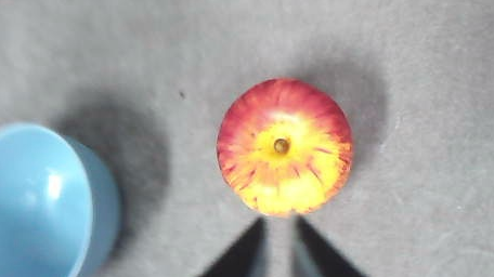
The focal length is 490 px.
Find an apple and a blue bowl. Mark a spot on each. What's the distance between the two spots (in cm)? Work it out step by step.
Apple: pixel (285, 146), depth ~ 25.1 cm
Blue bowl: pixel (37, 221), depth ~ 37.8 cm
Difference across the image ~ 20.0 cm
Depth difference = 37.8 - 25.1 = 12.7 cm
Straight-line distance = sqrt(difference across the image**2 + depth difference**2) = sqrt(20.0**2 + 12.7**2) = 23.7 cm
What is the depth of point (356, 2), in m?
0.306
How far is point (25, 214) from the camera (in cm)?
37.5
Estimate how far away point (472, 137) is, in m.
0.273
